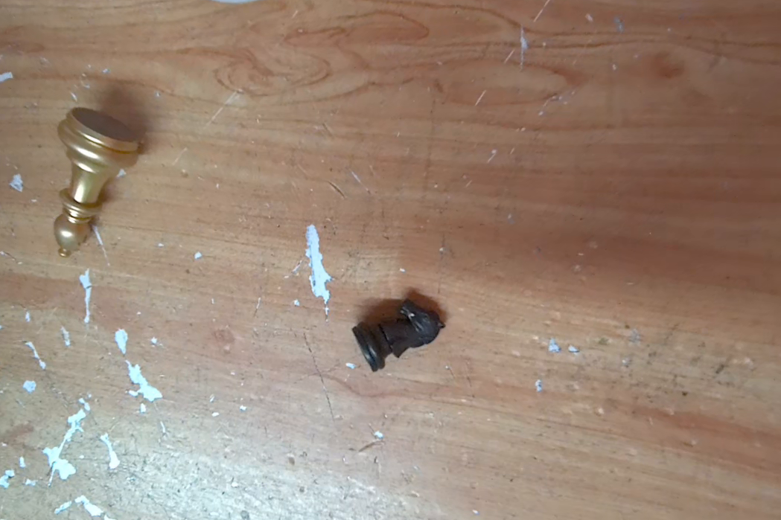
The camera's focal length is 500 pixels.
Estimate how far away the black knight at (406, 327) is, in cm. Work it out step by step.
Actual size ≈ 3.1 cm
Edges: (360, 350), (436, 313)
Size in pixels = sqrt((436 - 360)^2 + (350 - 313)^2) = 85 px
Depth = focal length * actual size / size in pixels = 500 * 3.1 / 85 = 18.2 cm
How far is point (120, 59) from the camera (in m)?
0.210
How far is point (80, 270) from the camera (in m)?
0.220
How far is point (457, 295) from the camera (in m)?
0.188
